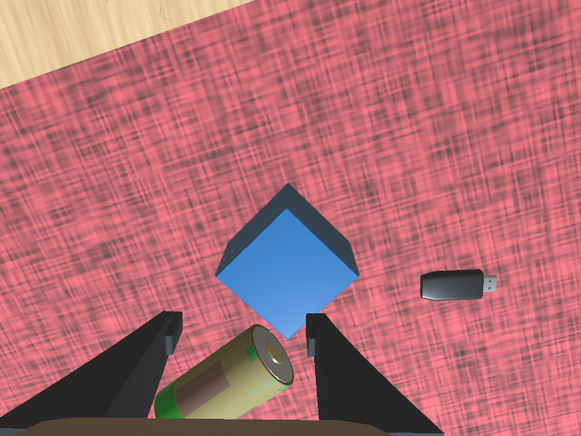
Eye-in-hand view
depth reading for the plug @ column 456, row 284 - 227 millimeters
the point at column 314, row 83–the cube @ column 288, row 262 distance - 79 millimeters
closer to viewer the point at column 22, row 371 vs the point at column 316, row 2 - the point at column 316, row 2
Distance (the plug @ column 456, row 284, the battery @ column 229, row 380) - 114 millimeters
